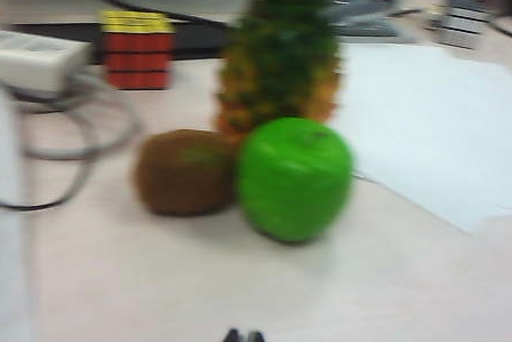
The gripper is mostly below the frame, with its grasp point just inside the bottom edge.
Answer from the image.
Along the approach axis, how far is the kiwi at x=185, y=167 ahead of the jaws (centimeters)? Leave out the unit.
21.2
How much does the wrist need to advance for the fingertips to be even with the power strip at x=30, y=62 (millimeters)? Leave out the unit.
326
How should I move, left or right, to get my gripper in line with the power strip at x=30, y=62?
left
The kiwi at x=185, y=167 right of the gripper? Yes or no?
No.
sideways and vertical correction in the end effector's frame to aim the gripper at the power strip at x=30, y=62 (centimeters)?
left 20.7 / down 7.4
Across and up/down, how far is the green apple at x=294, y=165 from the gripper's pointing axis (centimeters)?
right 0.6 / down 9.1
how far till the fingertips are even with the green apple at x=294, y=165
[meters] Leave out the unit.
0.201
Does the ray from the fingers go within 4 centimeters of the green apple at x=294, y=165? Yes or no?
No.
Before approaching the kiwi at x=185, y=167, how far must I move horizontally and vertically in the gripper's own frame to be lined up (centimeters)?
left 6.3 / down 10.0
